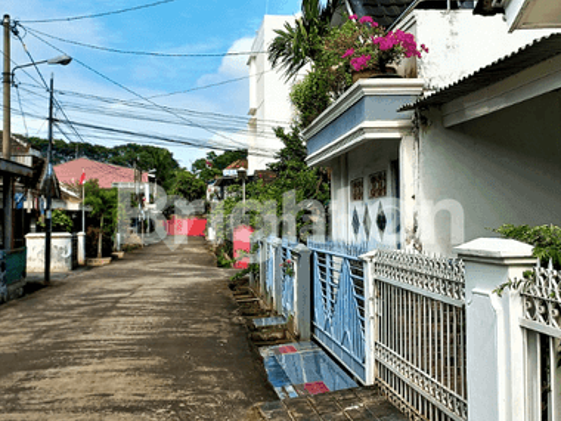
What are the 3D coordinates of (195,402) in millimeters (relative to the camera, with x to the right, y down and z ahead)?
(-823, 1865, 6307)

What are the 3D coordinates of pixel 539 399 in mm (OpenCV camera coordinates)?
(1144, 834, 2841)

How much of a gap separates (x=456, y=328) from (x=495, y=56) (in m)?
5.50

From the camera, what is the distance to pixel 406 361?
4870mm

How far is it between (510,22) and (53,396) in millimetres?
5476

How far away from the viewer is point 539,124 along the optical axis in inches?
317

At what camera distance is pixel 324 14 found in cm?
1249

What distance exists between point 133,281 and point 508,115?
13683 mm

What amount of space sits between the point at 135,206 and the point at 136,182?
19.6 feet

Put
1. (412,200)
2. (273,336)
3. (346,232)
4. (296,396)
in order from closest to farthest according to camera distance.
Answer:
(296,396) → (412,200) → (273,336) → (346,232)

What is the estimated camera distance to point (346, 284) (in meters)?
6.62

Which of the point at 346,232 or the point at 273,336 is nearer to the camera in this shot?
the point at 273,336

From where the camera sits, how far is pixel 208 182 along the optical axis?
183ft

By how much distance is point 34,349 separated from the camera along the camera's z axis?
9138 mm

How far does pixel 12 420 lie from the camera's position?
18.9ft

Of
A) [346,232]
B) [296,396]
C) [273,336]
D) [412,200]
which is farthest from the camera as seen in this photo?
[346,232]

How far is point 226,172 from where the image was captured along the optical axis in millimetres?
37228

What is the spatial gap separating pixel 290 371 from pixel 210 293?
8661mm

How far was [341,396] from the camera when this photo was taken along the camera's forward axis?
18.4ft

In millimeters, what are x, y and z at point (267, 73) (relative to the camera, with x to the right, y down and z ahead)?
(-610, -6783, 32370)

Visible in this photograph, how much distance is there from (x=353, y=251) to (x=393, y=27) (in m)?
4.09

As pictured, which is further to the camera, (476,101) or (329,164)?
(329,164)

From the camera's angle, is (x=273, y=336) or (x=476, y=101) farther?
(x=273, y=336)
